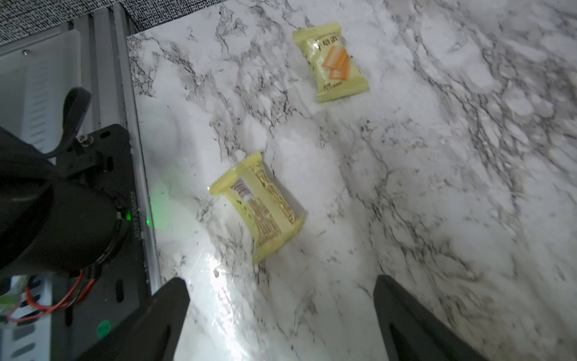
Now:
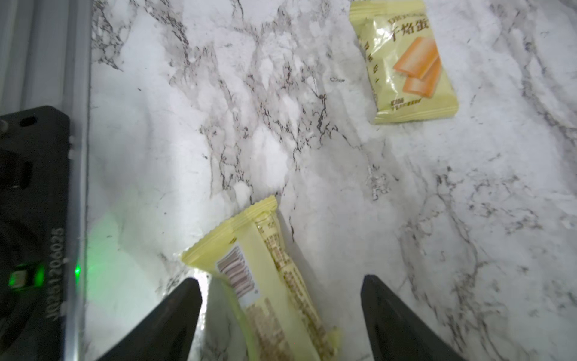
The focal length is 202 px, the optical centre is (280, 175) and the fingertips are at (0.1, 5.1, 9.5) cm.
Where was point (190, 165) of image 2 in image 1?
[206, 145]
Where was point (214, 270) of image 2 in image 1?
[228, 190]
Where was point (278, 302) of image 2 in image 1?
[265, 199]
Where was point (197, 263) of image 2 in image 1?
[218, 192]
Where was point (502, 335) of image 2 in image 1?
[403, 208]
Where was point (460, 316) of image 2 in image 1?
[378, 202]
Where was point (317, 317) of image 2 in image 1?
[287, 203]
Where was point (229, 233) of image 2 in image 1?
[234, 172]
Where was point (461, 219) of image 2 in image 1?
[377, 149]
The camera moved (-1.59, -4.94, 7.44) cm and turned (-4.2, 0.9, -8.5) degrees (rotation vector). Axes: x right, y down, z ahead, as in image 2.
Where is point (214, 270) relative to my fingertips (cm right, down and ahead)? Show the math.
Match in image 1: (228, 190)
Lens distortion: small
Without the rotation = (228, 190) rotated by (4.2, -0.9, 8.5) degrees = (224, 167)
Parallax in y = 167 - 270 = -103 px
Pixels from centre = 167 - 175 = -8 px
Depth = (focal length * move down - pixels from centre * move ahead) / parallax = (202 * (-4.94) - (-8) * 7.44) / (-103) = (-997.88 - (-59.52)) / (-103) = -938.36 / (-103) = 9.1 cm
Right of the camera ~ -3.0 cm
Down from the camera ~ 4.0 cm
From the fingertips = (right, down, depth) - fingertips = (-3.0, 4.0, 9.1) - (0.1, 5.1, 9.5) = (-3.1, -1.1, -0.4) cm
Would the fingertips close on that exact spot? maybe
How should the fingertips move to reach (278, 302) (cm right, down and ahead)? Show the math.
Match in image 1: (265, 199)
Lens distortion: small
Without the rotation = (265, 199) rotated by (4.2, -0.9, 8.5) degrees = (260, 181)
Parallax in y = 181 - 302 = -121 px
Pixels from centre = 181 - 175 = 6 px
Depth = (focal length * move down - pixels from centre * move ahead) / parallax = (202 * (-4.94) - 6 * 7.44) / (-121) = (-997.88 - 44.64) / (-121) = -1042.52 / (-121) = 8.6 cm
Right of the camera ~ -0.1 cm
Down from the camera ~ 5.0 cm
From the fingertips = (right, down, depth) - fingertips = (-0.1, 5.0, 8.6) - (0.1, 5.1, 9.5) = (-0.2, -0.1, -0.9) cm
Would the fingertips close on that exact spot? yes
